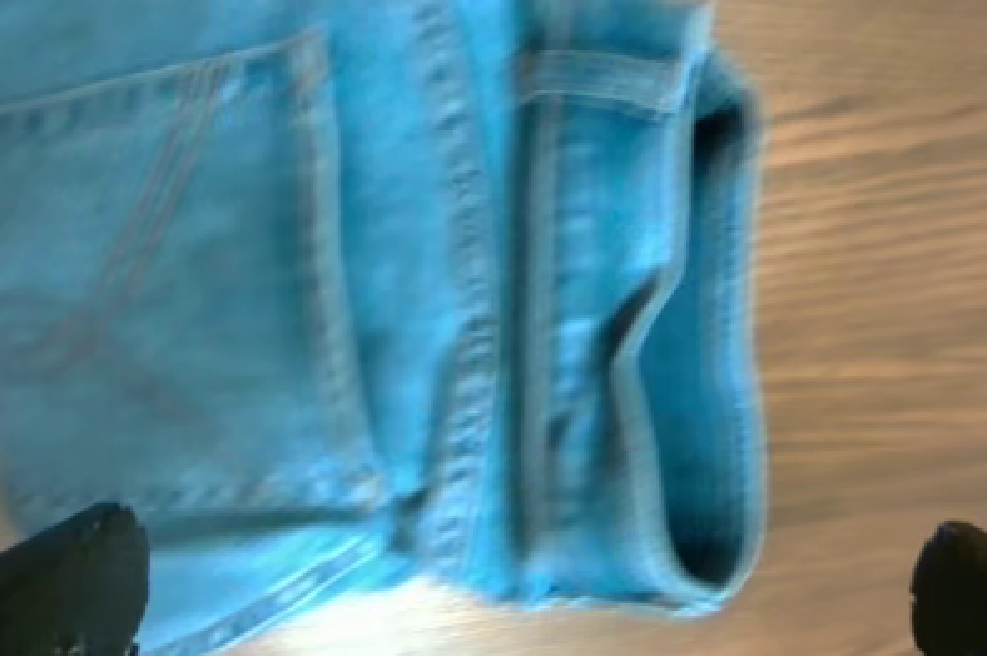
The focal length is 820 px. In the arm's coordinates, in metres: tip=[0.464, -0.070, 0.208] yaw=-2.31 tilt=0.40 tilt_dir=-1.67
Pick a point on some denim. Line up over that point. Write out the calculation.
Denim: pixel (324, 196)
Where the gripper would land: (368, 275)
Error right in the image ≈ -0.010 m
Error up in the image ≈ 0.022 m
Image right, in the arm's axes = (cos(yaw), sin(yaw)) = (cos(-2.31), sin(-2.31)) = (-0.674, -0.739)
Image up, in the arm's axes = (-sin(yaw), cos(yaw)) = (0.739, -0.674)
Move = error right × image right + error up × image up = -0.010 × (-0.674, -0.739) + 0.022 × (0.739, -0.674) = (0.023, -0.007) m
Goal = tip + move = (0.464, -0.070) + (0.023, -0.007) = (0.487, -0.077) m
Length of the move = √(0.023² + (-0.007)²) = 0.024 m
Already lined up (within 0.02 m)? 0.024 ≥ 0.02, so no
